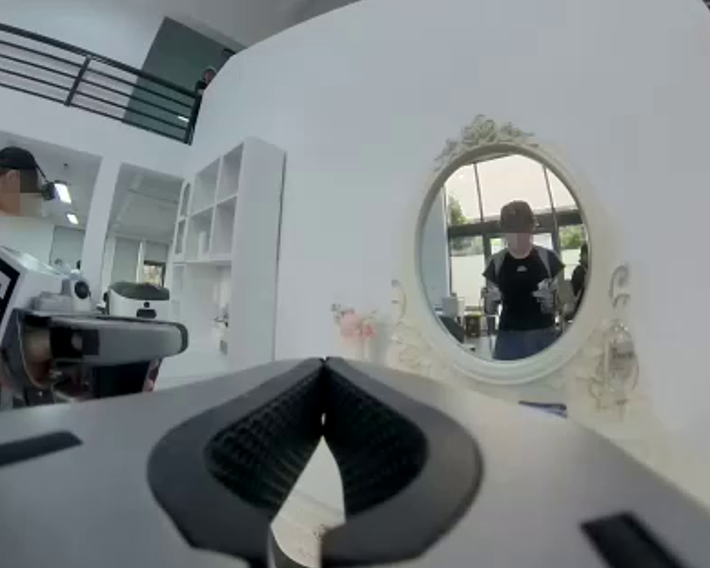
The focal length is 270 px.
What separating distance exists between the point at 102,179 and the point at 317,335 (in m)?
2.798

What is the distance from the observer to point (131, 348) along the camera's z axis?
0.169 m

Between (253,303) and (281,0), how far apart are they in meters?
4.789

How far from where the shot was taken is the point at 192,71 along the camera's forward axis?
2.734 m

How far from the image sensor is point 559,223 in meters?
0.608

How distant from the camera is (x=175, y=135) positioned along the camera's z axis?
270.3 centimetres

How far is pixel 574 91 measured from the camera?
1.716 ft

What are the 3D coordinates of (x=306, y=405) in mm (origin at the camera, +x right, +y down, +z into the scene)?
(-17, 46, 101)

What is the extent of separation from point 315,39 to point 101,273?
282.1 centimetres

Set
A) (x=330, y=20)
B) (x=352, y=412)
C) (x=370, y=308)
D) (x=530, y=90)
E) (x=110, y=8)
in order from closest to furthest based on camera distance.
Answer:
(x=352, y=412)
(x=530, y=90)
(x=370, y=308)
(x=330, y=20)
(x=110, y=8)

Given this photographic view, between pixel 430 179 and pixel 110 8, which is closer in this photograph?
pixel 430 179

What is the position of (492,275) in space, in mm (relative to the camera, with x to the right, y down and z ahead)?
(373, -13, 721)

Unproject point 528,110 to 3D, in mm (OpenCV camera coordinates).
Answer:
(500, -456, 605)

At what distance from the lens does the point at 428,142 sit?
815 mm

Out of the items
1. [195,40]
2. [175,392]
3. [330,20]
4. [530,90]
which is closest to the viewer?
[175,392]

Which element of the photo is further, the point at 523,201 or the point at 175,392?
the point at 523,201

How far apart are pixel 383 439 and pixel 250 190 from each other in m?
1.349

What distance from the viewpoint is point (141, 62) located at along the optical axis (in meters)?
2.172

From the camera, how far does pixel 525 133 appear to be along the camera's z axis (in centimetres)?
59.3

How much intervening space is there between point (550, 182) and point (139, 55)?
4.442m

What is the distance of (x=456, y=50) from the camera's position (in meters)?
0.723

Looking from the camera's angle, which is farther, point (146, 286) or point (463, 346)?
point (146, 286)

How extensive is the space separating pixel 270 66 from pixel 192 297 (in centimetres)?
174.6
